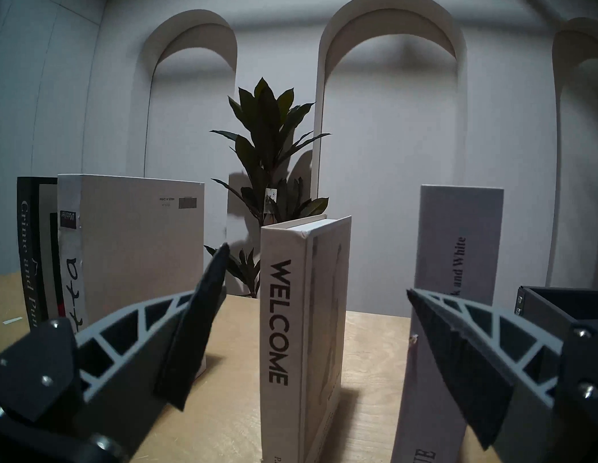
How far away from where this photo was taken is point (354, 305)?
1.714 meters

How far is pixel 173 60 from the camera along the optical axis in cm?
184.9

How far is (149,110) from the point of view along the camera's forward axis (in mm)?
1935

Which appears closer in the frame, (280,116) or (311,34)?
(280,116)

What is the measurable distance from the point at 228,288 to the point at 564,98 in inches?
91.77

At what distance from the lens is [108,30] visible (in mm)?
1742

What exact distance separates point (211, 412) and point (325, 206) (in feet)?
3.881

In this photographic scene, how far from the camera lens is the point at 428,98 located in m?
1.470

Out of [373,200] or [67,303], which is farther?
[373,200]

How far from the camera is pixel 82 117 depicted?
5.966ft

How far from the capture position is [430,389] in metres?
0.145

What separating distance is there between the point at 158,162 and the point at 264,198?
106.5 centimetres

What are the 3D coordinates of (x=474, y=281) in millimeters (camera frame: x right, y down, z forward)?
(87, 26, 130)

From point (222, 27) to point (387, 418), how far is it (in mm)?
2249

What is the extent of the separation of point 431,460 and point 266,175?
4.202ft

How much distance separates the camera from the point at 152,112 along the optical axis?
1.932 m

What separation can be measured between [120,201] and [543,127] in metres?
1.756

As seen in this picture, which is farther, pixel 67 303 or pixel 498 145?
pixel 498 145

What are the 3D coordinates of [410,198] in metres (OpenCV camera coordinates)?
(0.645, -0.182, 1.555)

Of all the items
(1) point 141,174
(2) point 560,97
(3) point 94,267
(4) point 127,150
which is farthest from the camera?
(1) point 141,174

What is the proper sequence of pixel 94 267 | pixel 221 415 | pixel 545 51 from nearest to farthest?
1. pixel 94 267
2. pixel 221 415
3. pixel 545 51

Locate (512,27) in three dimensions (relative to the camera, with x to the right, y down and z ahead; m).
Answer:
(1.135, -1.086, 1.139)

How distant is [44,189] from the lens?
259 mm
